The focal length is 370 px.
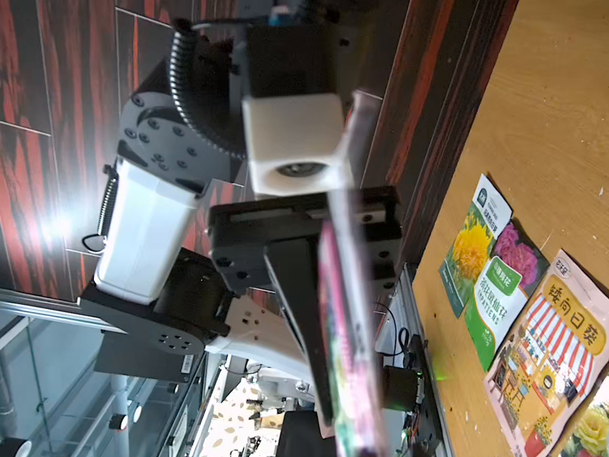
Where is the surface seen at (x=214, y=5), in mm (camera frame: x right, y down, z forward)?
(-135, -336, 667)

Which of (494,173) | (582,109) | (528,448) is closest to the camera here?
(528,448)

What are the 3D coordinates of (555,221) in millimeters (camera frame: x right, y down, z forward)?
(253, -7, 326)

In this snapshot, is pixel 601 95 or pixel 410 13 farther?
pixel 410 13

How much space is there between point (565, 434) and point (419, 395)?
298 millimetres

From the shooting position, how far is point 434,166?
723mm

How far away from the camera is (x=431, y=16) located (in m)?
0.620

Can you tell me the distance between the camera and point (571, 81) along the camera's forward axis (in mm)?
351

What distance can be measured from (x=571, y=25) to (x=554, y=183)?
0.177 meters

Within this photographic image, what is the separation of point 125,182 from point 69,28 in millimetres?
555

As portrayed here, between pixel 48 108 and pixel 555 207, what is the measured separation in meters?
0.844

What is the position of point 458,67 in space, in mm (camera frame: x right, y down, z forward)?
(284, -274, 645)

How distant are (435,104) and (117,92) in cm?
57.4

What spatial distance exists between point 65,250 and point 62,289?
104 millimetres

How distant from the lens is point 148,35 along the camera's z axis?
702mm

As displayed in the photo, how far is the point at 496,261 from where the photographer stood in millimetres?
412

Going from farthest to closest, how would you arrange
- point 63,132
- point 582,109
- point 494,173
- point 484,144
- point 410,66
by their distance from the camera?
point 63,132 > point 410,66 > point 484,144 > point 494,173 > point 582,109

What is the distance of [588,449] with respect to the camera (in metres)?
0.228

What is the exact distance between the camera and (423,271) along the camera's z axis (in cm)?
68.9

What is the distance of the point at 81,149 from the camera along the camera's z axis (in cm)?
80.4

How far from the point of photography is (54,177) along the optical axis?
837 millimetres

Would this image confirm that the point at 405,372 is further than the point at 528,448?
Yes

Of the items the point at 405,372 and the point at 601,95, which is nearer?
the point at 601,95
